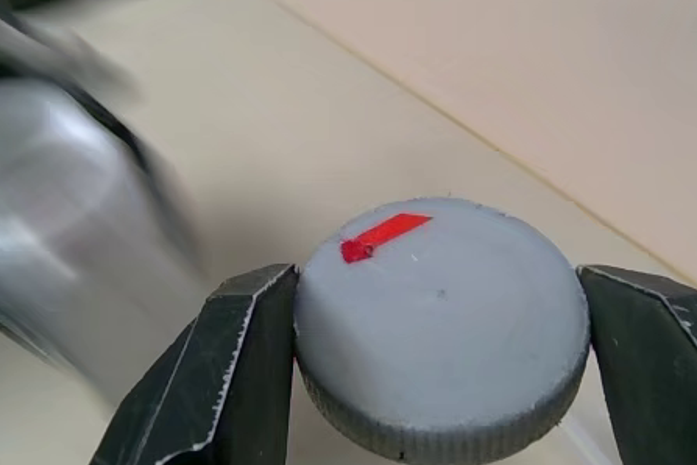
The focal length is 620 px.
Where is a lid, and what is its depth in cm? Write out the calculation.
Position in the image: (440, 325)
Edge pixels: (295, 333), (588, 333)
Apparent span = 588 - 295 = 293 px
True span ≈ 4.4 cm
Depth = focal length * true span / apparent span = 620 * 4.4 / 293 = 9.3 cm
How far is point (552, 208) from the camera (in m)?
0.338
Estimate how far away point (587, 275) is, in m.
0.101
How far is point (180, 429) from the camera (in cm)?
6.1
